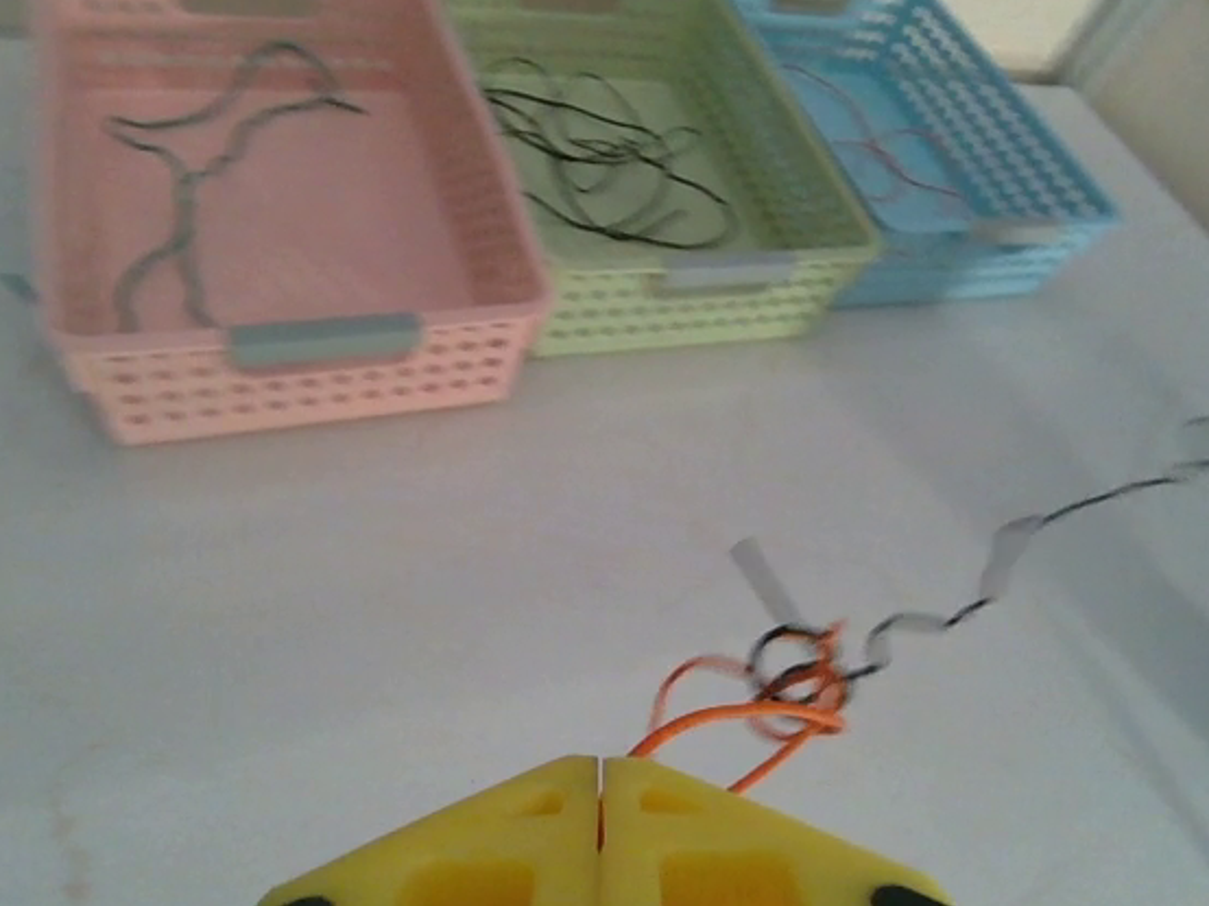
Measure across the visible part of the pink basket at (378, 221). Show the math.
Real size ~ 21.1 cm
Edges: (39, 201), (519, 197)
Size in pixels = sqrt((519 - 39)**2 + (201 - 197)**2) = 480 px
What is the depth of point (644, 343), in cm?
50.2
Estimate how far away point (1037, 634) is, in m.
0.464
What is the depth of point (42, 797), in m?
0.311
